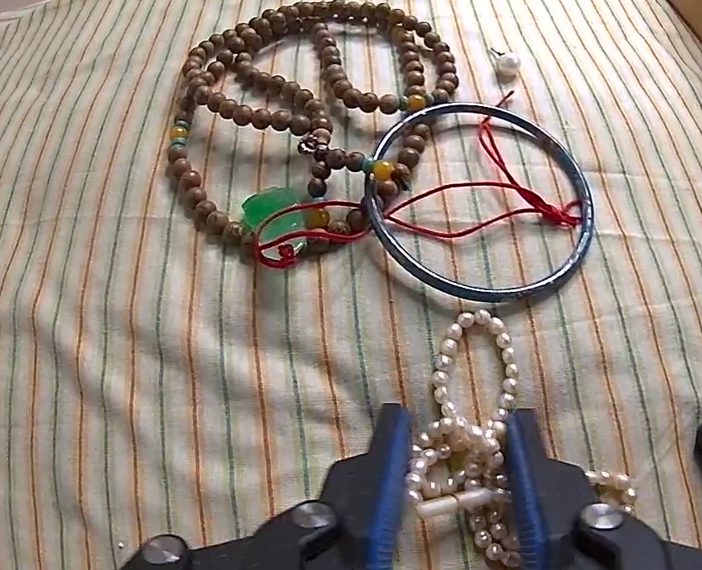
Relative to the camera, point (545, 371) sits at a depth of 12cm.
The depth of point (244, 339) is 13cm.
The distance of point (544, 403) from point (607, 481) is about 3cm.
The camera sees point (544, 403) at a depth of 12cm.
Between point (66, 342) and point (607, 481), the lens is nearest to point (607, 481).
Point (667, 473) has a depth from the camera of 11cm.
